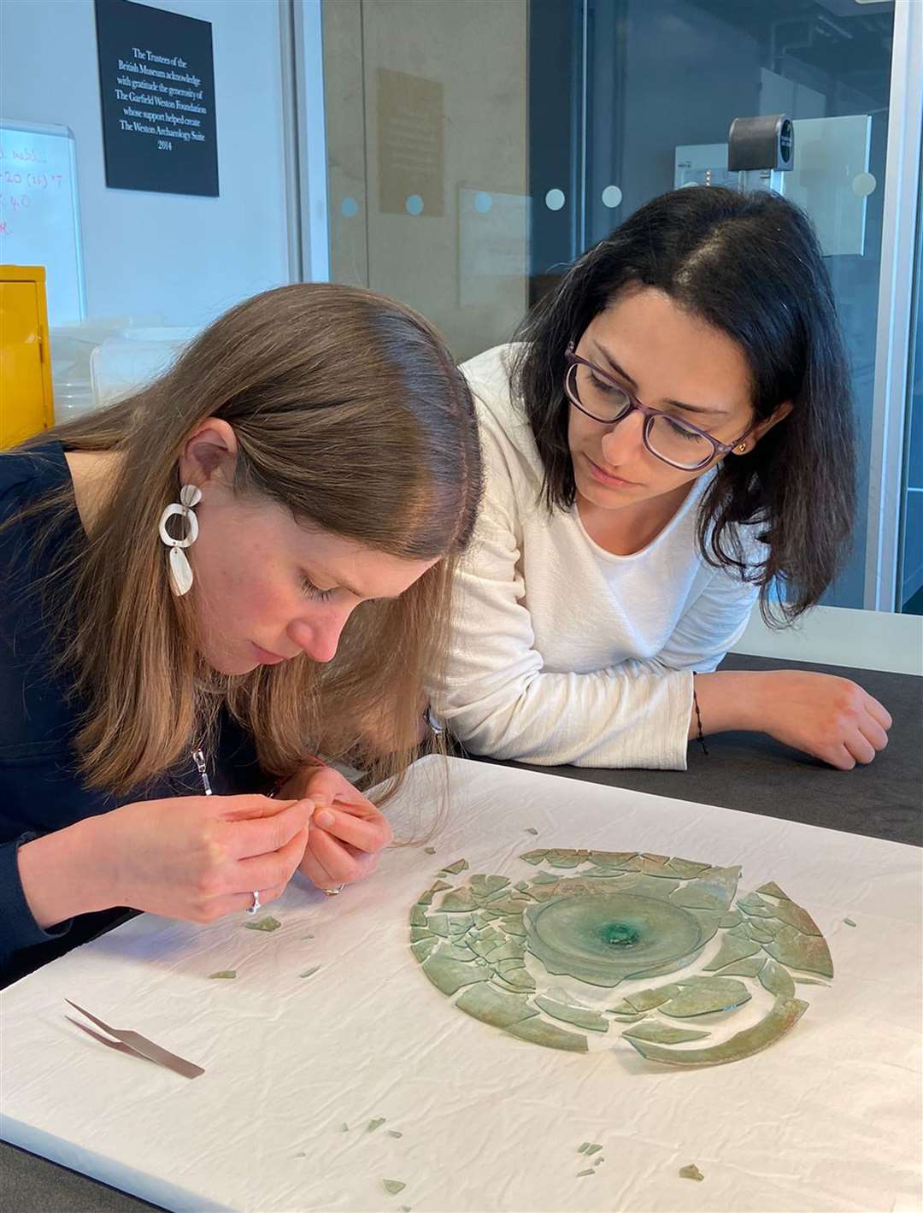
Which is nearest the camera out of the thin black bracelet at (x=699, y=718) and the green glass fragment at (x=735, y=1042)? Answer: the green glass fragment
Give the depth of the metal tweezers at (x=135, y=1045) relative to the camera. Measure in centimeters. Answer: 107.3 centimeters
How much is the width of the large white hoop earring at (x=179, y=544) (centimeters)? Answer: 2.3 centimeters
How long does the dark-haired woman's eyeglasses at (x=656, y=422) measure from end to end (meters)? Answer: 0.137 meters
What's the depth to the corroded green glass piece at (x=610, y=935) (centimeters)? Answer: 118.7 centimeters
